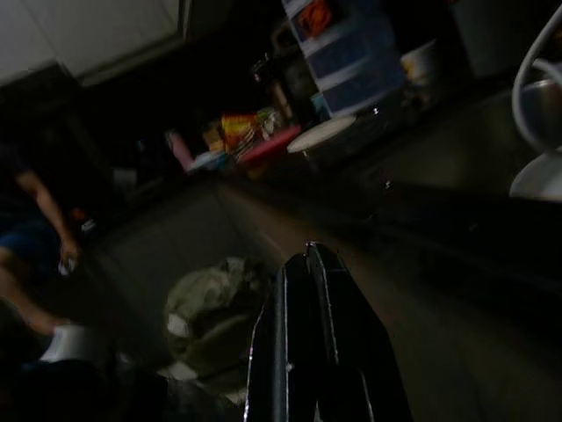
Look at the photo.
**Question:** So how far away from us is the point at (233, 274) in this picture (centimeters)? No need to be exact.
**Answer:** 118 centimeters from the camera.

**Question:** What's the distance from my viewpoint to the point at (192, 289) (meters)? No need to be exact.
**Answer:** 1.20 meters from the camera.

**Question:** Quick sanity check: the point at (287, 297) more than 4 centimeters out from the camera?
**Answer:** yes

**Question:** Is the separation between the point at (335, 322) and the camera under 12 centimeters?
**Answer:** yes

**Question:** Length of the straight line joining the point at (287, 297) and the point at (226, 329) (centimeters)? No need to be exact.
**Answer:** Approximately 115 centimeters.

